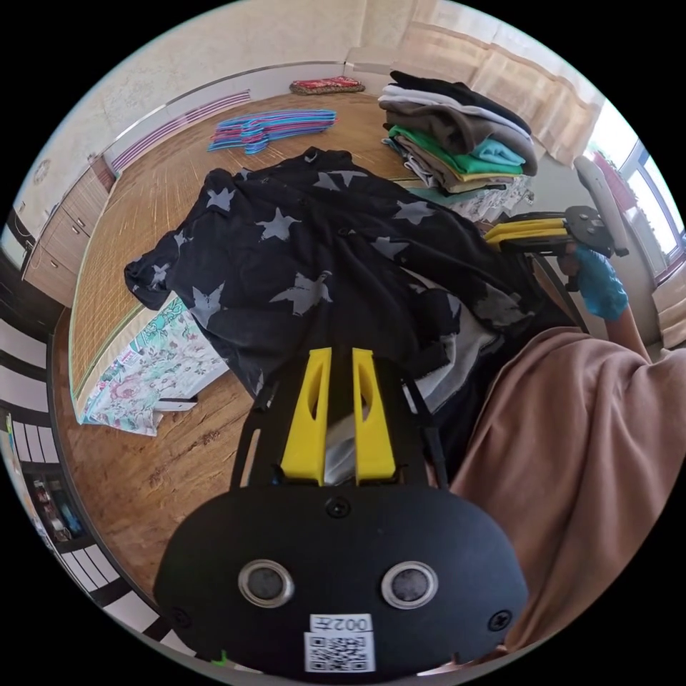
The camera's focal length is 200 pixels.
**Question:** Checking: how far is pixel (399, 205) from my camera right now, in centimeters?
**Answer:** 44.0 cm.

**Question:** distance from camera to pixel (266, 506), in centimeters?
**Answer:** 4.5 cm.

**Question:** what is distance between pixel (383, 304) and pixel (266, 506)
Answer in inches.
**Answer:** 12.2 in.

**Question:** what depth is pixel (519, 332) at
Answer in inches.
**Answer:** 9.7 in.

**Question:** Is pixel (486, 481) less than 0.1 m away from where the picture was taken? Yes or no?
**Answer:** No.

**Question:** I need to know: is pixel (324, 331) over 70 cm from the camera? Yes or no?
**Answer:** No.

